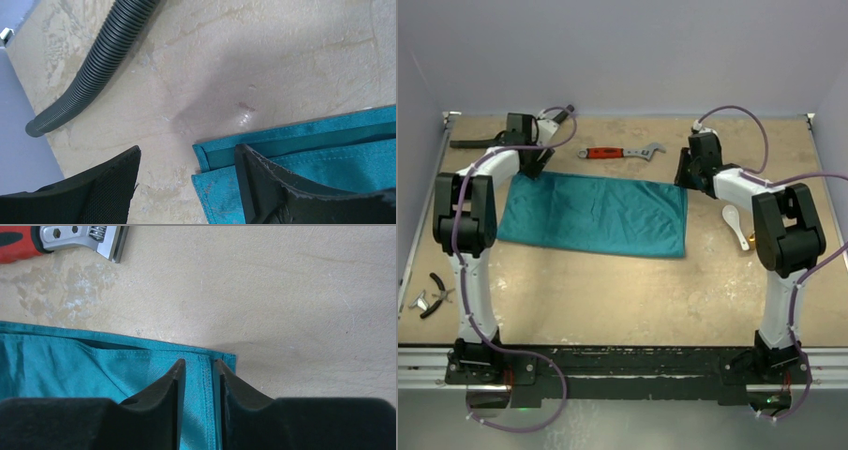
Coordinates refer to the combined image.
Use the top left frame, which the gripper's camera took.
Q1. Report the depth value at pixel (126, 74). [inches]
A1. 7 in

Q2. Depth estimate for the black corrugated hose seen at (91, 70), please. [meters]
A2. 0.17 m

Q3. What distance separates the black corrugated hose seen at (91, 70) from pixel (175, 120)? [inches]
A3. 3 in

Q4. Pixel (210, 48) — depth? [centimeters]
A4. 15 cm

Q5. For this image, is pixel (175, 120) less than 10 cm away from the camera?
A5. Nope

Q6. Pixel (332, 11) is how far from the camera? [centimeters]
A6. 11 cm

